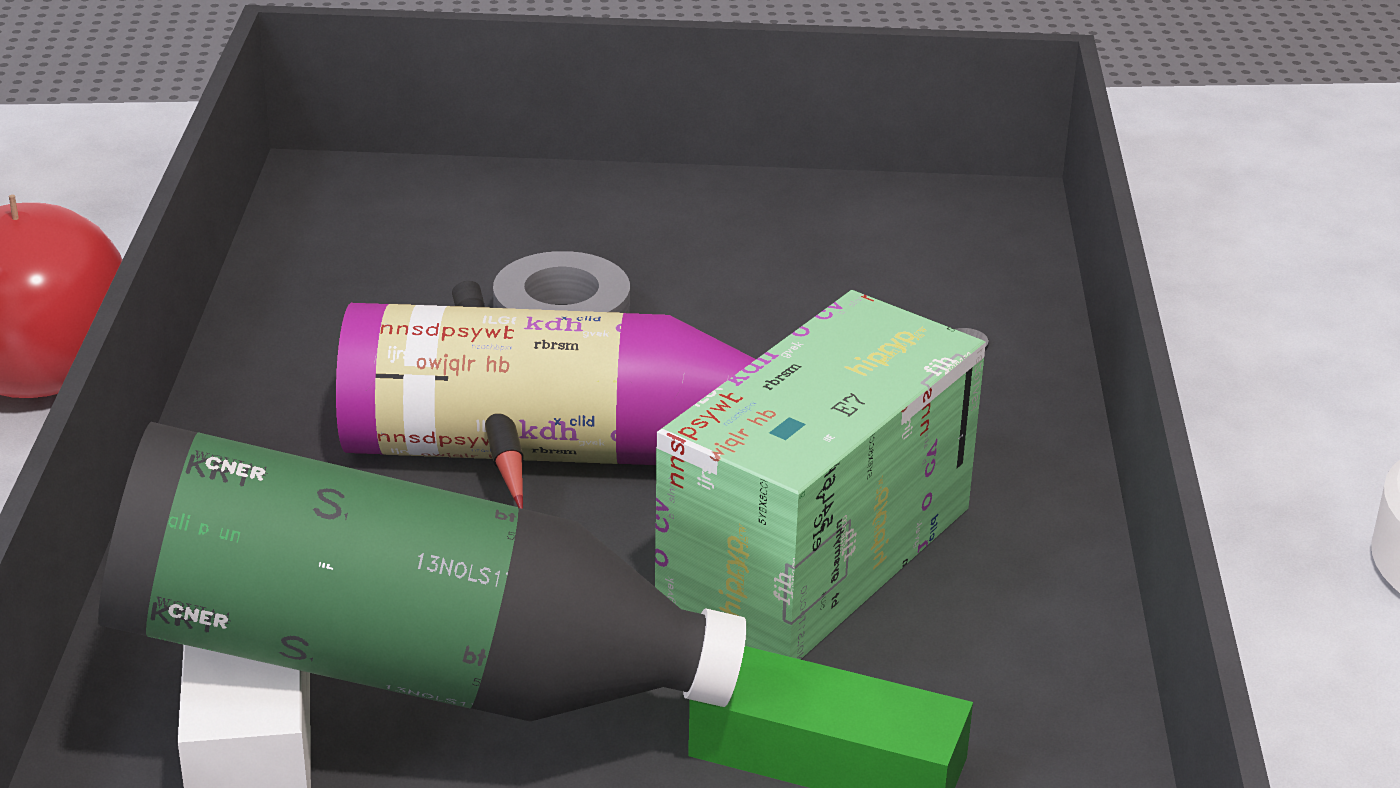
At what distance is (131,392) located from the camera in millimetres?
908

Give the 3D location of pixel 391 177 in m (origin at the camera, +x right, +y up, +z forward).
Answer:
(-0.147, 0.103, 1.127)

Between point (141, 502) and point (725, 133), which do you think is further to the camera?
point (725, 133)

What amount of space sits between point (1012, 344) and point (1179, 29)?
2056 millimetres

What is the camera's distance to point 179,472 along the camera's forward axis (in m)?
0.726

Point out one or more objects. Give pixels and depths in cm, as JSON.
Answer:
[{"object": "bottle", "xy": [521, 376], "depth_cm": 89.6}]

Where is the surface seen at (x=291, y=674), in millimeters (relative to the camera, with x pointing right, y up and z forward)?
(-131, -90, 757)

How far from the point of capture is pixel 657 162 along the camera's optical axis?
1144 millimetres

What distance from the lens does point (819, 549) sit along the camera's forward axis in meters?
0.816

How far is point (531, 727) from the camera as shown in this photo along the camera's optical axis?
803 mm

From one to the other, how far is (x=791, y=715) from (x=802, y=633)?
0.193ft

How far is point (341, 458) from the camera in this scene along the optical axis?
0.933m

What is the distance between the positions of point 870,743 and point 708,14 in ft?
7.514

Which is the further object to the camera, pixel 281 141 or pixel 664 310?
pixel 281 141

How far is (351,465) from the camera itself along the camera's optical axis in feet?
3.047

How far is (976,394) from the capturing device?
880mm

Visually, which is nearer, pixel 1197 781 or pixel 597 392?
pixel 1197 781

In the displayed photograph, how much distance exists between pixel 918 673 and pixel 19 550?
1.015 ft
